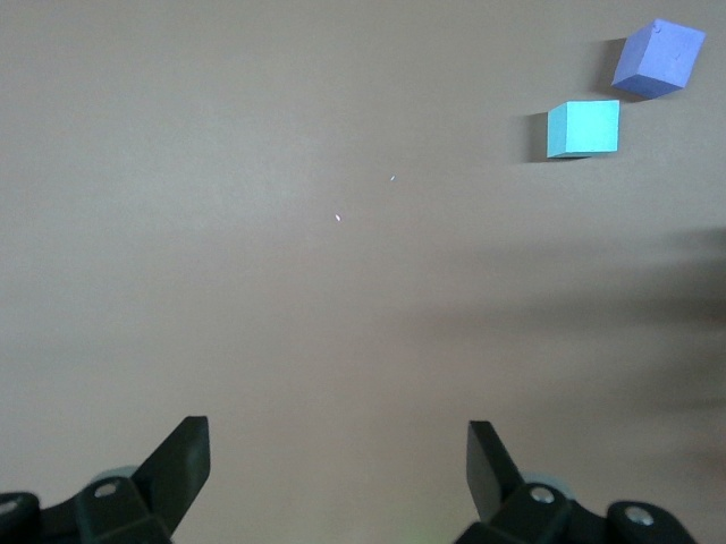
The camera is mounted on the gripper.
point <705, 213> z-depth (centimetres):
59.1
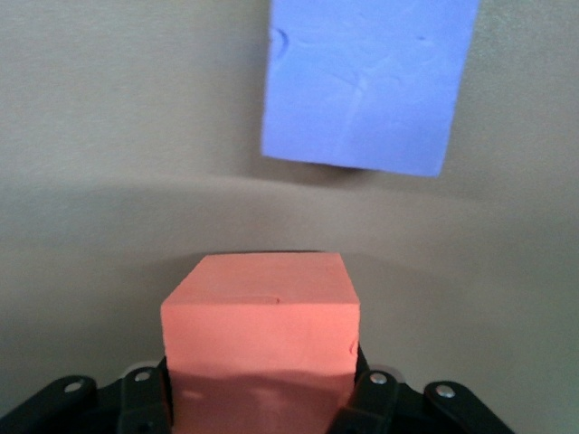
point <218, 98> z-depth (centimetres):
16.0
